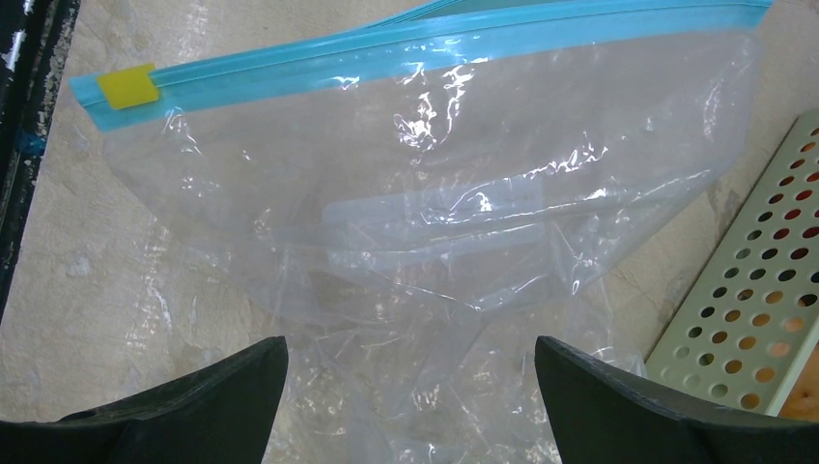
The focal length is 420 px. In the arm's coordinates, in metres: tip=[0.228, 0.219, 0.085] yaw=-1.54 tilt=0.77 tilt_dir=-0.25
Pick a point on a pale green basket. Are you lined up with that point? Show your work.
Pale green basket: pixel (741, 337)
Where the gripper would land if lowered straight down: (373, 306)
Gap right in the picture ≈ 0.187 m
Gap up in the picture ≈ -0.019 m
Picture right, in the arm's axes = (cos(yaw), sin(yaw)) = (cos(-1.54), sin(-1.54)) = (0.031, -1.000)
Picture up, in the arm's axes = (-sin(yaw), cos(yaw)) = (1.000, 0.031)
Move = gap right × picture right + gap up × picture up = 0.187 × (0.031, -1.000) + (-0.019) × (1.000, 0.031) = (-0.013, -0.188) m
Goal = tip + move = (0.228, 0.219) + (-0.013, -0.188) = (0.215, 0.031) m
Distance to move = √((-0.013)² + (-0.188)²) = 0.188 m
Lined up (within 0.02 m)? 0.188 ≥ 0.02, so no
